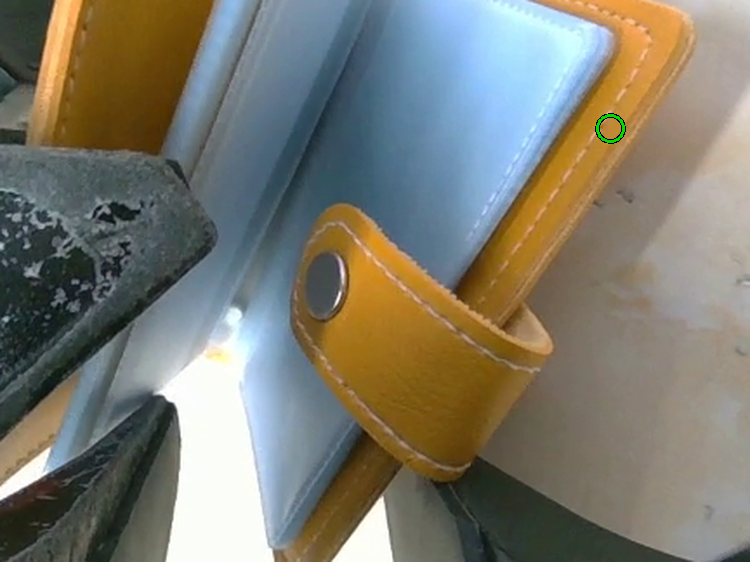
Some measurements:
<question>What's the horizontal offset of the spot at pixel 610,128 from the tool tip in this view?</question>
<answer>Right 39 mm.</answer>
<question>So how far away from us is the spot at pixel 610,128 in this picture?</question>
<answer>Around 85 mm.</answer>
